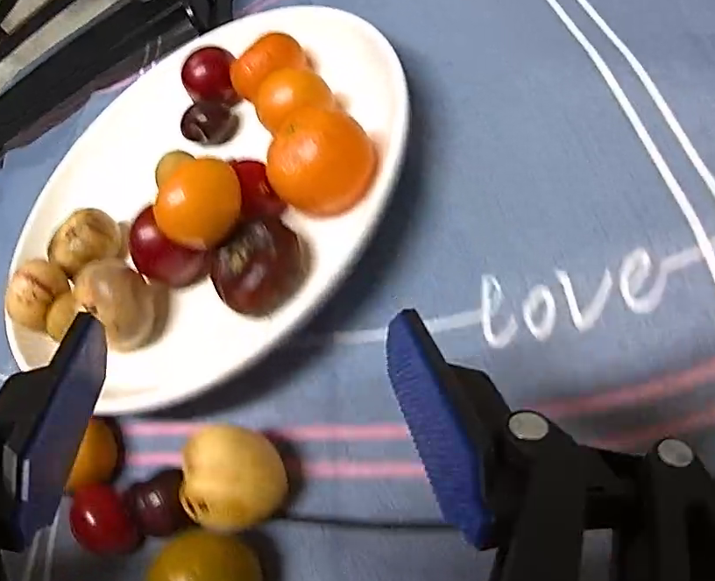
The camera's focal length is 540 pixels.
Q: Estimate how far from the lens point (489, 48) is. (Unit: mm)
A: It's roughly 234 mm from the lens.
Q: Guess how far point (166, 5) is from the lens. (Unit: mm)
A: Maybe 362 mm.
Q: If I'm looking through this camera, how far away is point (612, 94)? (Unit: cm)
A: 19.2 cm from the camera.
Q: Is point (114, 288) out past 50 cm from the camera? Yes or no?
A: no
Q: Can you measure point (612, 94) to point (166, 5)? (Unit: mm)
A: Close to 341 mm.
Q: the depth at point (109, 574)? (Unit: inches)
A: Close to 7.7 in.
